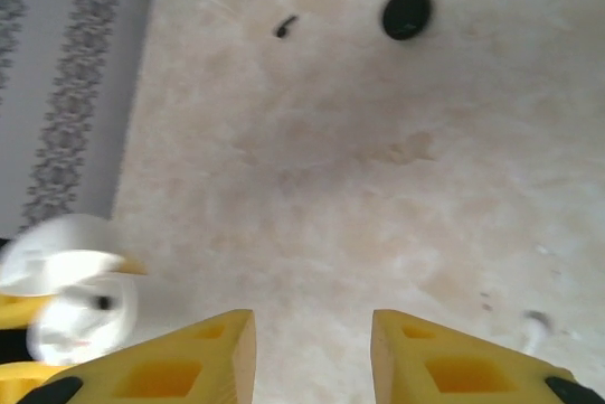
Does moving the black disc a short way to the right in the image take it farther from the lid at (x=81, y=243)? yes
To centre the black disc in the frame, would a right or left pan of the camera help? right
After a quarter turn to the left, which edge would the lid be closer to, the bottom or top? bottom
Working up from the photo's lower edge, would the lid be met later than the black disc? no
With a depth crop keeping only points closer than some threshold, which of the black disc or the lid could be kept while the other is removed? the lid
If a flash went off at the camera, which object would its light reach first, the lid or the black disc? the lid
